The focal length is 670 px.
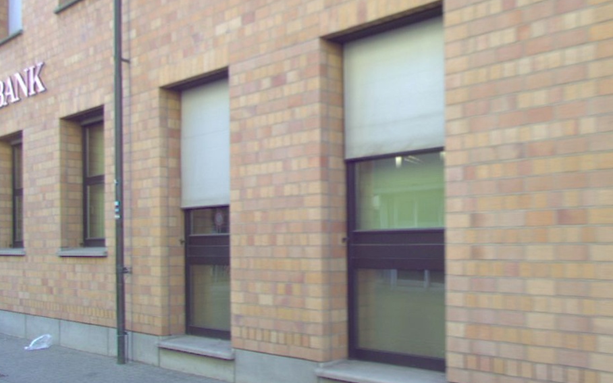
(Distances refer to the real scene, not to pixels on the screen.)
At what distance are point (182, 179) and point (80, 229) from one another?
10.3ft

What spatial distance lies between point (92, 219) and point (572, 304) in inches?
337

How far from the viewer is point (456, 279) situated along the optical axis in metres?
5.96

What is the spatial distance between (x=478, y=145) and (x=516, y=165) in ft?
1.23

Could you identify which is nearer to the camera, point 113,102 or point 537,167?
point 537,167

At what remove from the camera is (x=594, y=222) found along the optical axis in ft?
15.0

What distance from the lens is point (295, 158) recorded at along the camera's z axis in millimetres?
6896

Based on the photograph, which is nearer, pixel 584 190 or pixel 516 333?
pixel 584 190

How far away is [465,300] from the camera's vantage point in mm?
5303

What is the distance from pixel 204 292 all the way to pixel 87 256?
217 centimetres

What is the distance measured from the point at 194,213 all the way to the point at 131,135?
141 centimetres

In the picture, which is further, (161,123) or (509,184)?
(161,123)

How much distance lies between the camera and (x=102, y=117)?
35.3 feet

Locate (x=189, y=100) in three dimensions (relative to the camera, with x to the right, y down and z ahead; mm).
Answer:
(-1488, -1128, 8937)

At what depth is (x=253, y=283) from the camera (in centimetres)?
735

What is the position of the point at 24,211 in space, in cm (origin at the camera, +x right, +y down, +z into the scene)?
(-483, 35, 1206)

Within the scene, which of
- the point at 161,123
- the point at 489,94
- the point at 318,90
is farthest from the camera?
the point at 161,123

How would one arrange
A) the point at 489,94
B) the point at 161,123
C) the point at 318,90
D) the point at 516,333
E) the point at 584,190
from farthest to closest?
the point at 161,123
the point at 318,90
the point at 489,94
the point at 516,333
the point at 584,190

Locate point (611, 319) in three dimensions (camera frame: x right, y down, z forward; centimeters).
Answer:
(210, 85, 442)

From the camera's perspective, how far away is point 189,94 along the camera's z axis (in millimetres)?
9039

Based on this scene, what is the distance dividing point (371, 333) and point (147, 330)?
11.2ft

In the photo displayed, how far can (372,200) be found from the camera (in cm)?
683

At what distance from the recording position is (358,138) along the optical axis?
6.75 metres
